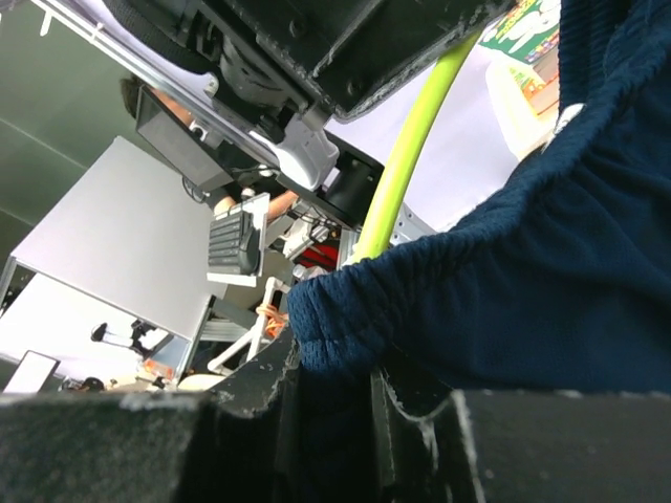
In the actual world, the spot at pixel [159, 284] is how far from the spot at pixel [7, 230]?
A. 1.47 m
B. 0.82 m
A. 1.47 m
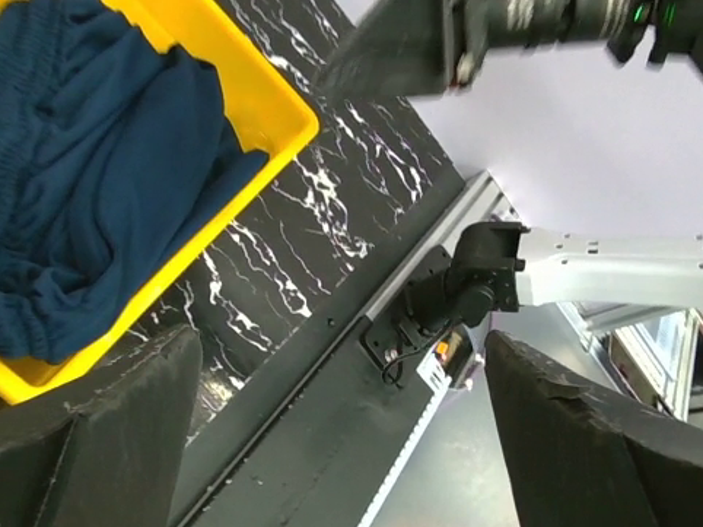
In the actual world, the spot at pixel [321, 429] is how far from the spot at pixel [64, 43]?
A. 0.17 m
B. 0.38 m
B. 0.38 m
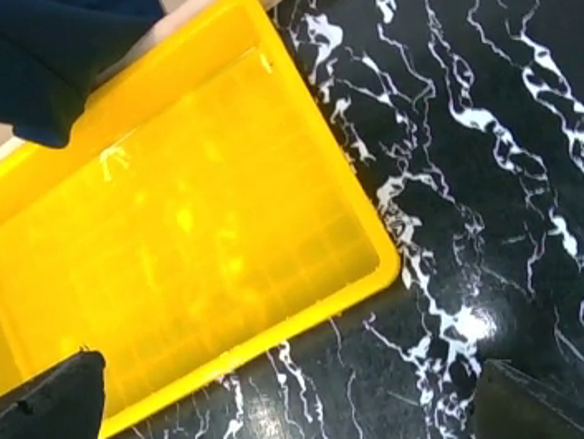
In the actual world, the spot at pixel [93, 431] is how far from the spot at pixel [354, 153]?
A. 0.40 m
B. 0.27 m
A. 0.40 m
